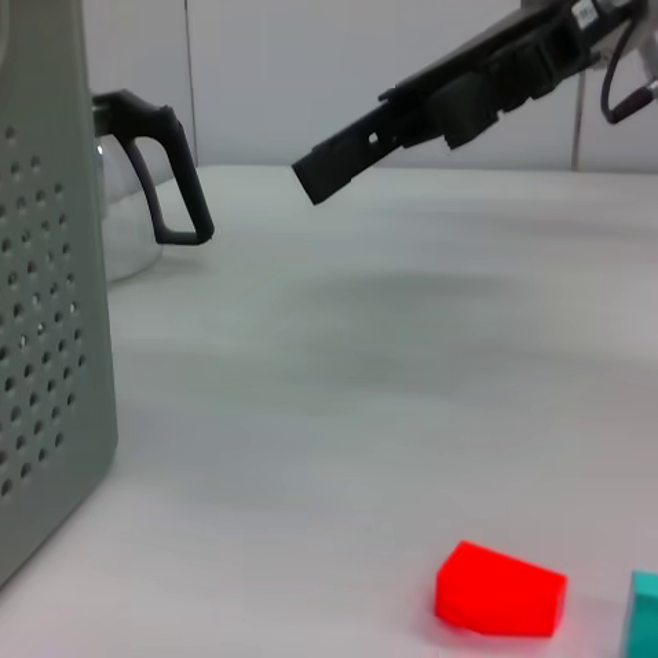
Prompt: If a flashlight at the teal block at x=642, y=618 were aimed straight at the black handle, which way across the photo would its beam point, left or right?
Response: left

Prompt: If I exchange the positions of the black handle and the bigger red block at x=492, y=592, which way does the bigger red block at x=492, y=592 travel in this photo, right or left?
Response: left

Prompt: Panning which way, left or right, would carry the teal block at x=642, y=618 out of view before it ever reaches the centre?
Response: left

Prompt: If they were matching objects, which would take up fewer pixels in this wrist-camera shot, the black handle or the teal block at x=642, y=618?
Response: the black handle

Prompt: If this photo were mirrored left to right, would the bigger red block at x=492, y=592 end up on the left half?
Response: yes

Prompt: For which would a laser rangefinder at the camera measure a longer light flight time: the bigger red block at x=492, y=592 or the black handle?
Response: the black handle

